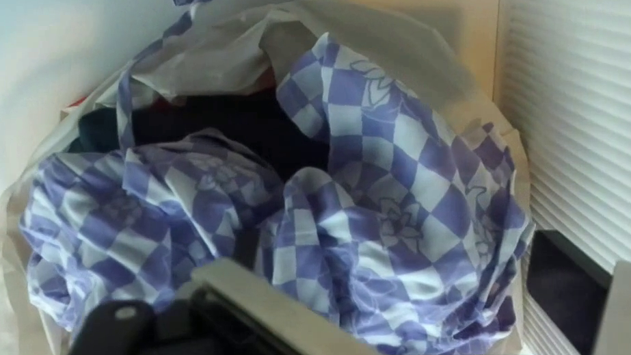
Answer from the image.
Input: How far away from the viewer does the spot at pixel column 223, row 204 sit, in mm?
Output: 204mm.
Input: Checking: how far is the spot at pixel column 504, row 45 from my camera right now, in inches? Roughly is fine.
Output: 11in.
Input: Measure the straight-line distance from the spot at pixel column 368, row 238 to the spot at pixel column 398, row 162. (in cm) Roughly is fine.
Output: 3cm.
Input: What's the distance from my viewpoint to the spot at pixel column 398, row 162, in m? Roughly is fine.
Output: 0.20m.
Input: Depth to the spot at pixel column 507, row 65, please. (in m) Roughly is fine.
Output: 0.29m.
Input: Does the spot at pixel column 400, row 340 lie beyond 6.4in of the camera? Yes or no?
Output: Yes.
